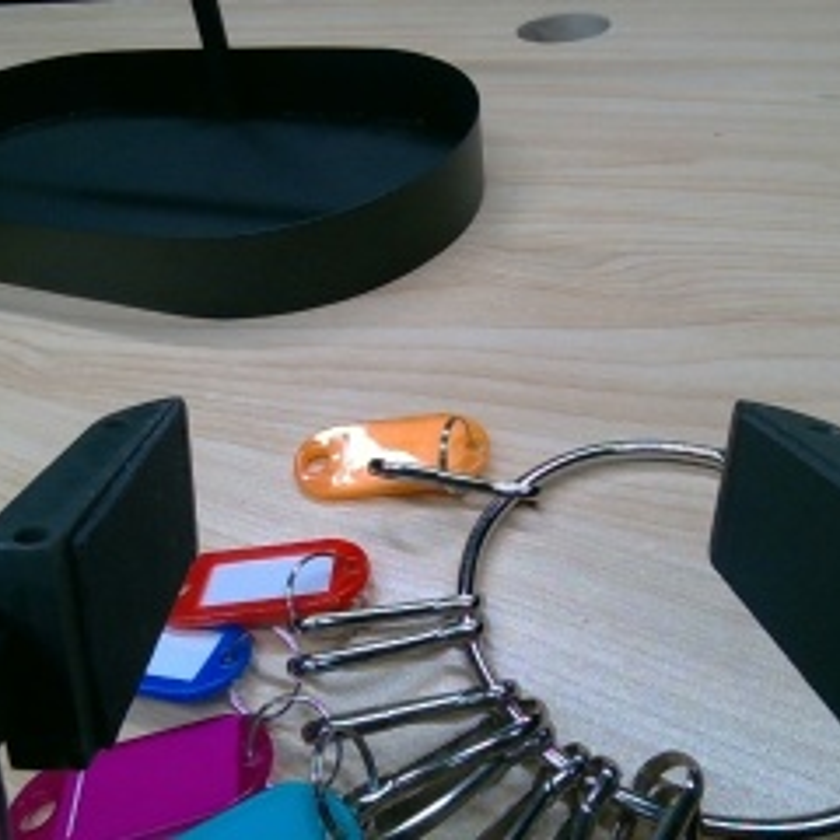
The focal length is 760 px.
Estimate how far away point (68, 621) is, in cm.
6.6
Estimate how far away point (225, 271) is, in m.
0.233
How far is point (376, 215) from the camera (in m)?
0.231
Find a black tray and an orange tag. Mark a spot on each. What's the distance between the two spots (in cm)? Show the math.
Black tray: pixel (187, 183), depth ≈ 32.4 cm
Orange tag: pixel (439, 442), depth ≈ 18.0 cm
Offset in the image plane ≈ 14.5 cm
Depth offset = 32.4 - 18.0 = 14.4 cm
Distance = √(offset in the image plane² + depth offset²) = √(14.5² + 14.4²) = 20.4 cm
